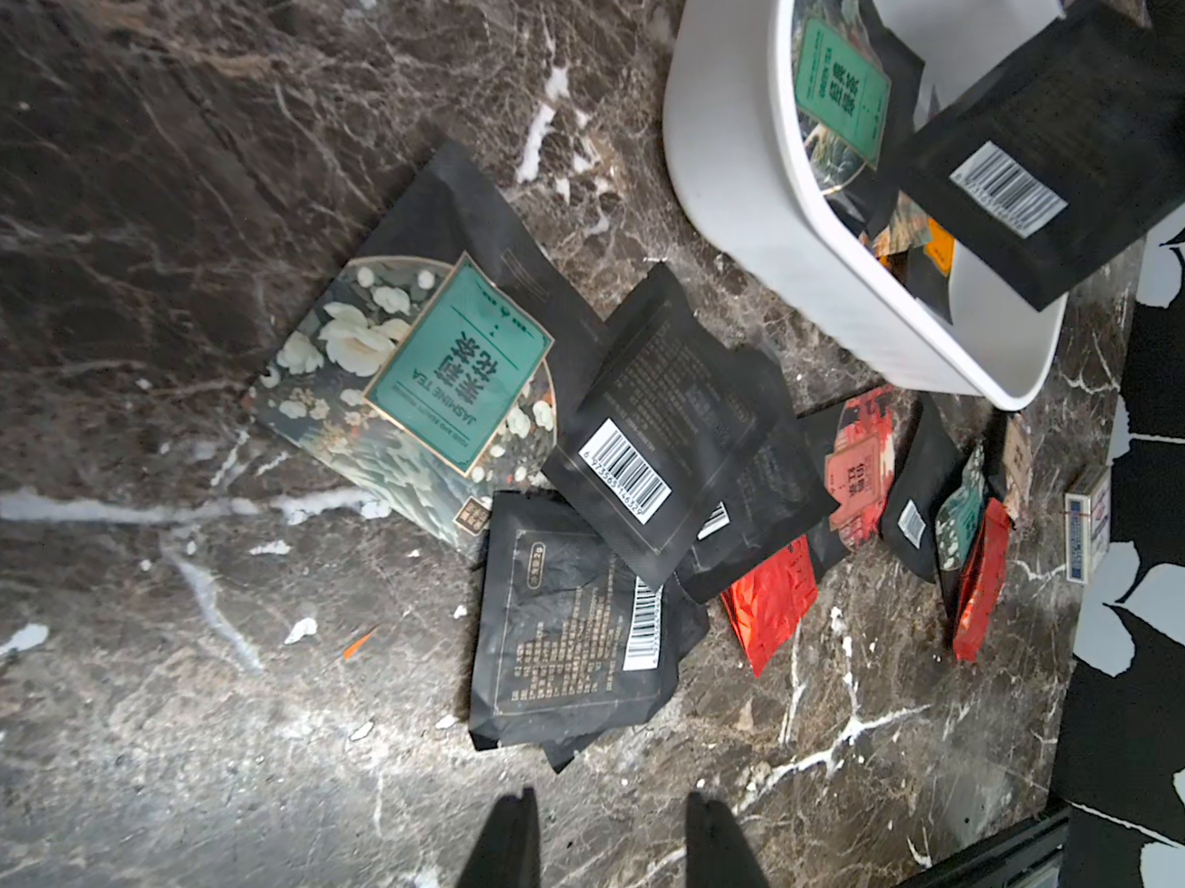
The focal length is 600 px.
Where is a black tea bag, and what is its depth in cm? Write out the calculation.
Position in the image: (1038, 154)
Edges: (992, 69), (1132, 242)
Size in the image = √((1132 - 992)² + (242 - 69)²) = 223 px
Physical size ≈ 7.1 cm
Distance = focal length × physical size / size in the image = 600 × 7.1 / 223 = 19.1 cm
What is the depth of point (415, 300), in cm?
16.6
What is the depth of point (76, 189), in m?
0.12
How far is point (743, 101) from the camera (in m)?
0.18
